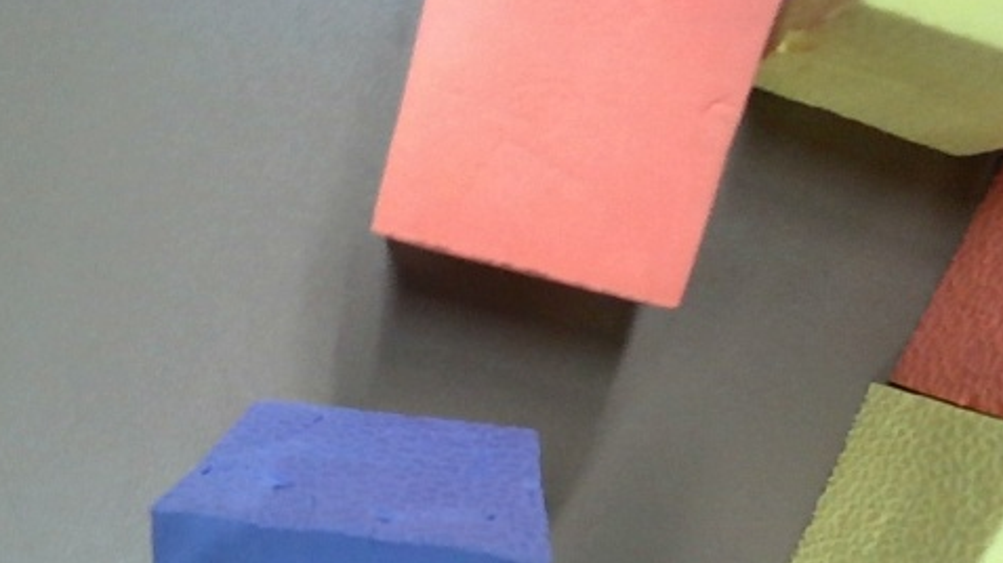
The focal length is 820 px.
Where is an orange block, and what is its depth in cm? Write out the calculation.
Position in the image: (591, 38)
Opposite edges: (415, 50), (733, 131)
Span in the image = √((733 - 415)² + (131 - 50)²) = 328 px
True span ≈ 5.7 cm
Depth = focal length × true span / span in the image = 820 × 5.7 / 328 = 14.2 cm
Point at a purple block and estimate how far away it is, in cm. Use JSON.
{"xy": [352, 557], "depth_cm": 12.1}
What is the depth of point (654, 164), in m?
0.143
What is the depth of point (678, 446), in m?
0.212
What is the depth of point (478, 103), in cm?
14.2
